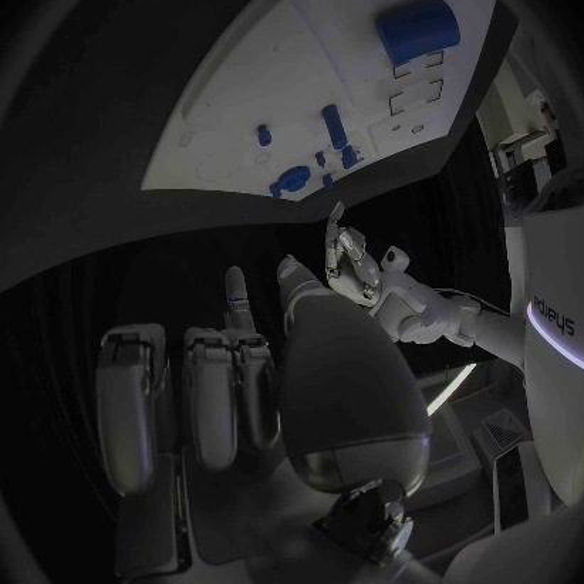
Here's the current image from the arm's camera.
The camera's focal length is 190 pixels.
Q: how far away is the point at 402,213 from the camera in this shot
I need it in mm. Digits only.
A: 1137
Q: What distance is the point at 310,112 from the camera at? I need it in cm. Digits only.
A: 17.0
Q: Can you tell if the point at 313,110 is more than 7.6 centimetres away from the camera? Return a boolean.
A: true
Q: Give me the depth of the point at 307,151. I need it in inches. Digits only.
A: 10.7
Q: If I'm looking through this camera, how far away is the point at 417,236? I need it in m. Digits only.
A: 1.158
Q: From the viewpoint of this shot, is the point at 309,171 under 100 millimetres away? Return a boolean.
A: false
